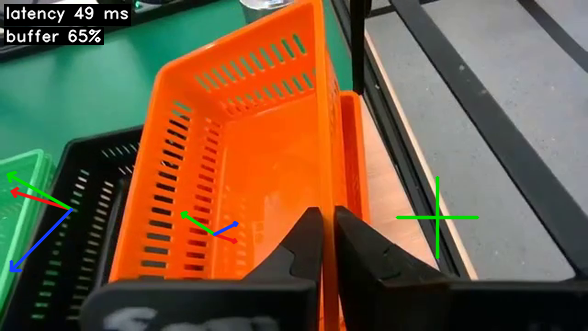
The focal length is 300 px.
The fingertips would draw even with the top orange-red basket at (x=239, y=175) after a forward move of 87 millimetres.
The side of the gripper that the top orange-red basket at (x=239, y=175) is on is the left.
